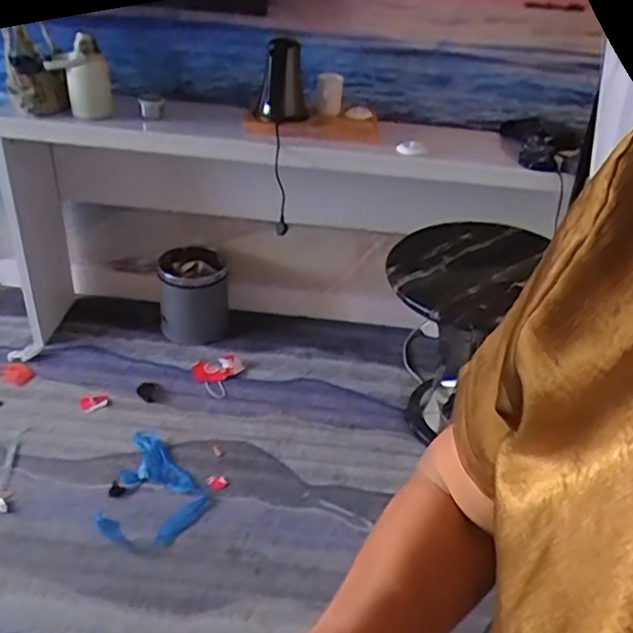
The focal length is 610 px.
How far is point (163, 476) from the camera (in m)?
1.50
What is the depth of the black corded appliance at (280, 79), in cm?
165.8
